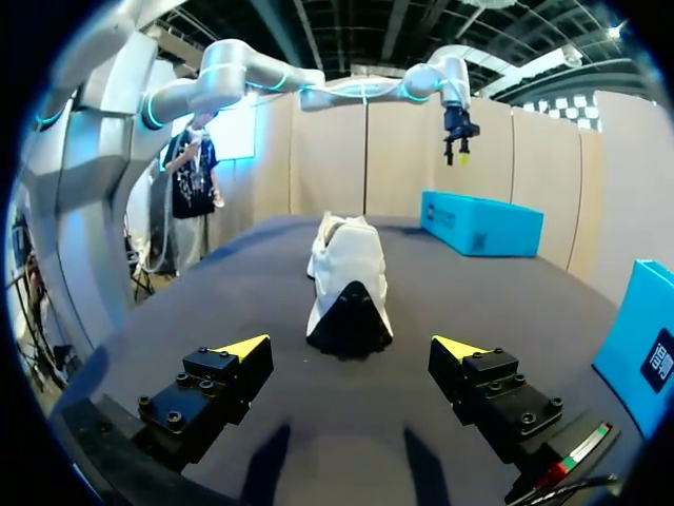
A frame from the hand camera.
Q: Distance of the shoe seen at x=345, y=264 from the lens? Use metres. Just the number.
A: 0.188
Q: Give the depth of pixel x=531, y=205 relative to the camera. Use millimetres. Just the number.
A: 1540
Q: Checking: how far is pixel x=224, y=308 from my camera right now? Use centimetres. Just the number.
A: 26.9
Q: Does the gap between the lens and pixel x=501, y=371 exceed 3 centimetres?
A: yes
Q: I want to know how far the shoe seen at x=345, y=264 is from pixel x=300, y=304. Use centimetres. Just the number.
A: 13.9
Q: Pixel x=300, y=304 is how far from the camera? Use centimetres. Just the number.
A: 29.6
